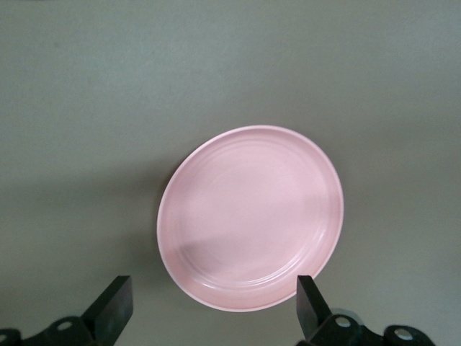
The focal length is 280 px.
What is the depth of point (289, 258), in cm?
32.3
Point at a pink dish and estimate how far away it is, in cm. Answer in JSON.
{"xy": [250, 219], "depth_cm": 30.1}
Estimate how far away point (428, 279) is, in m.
0.397
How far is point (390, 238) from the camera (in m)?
0.363
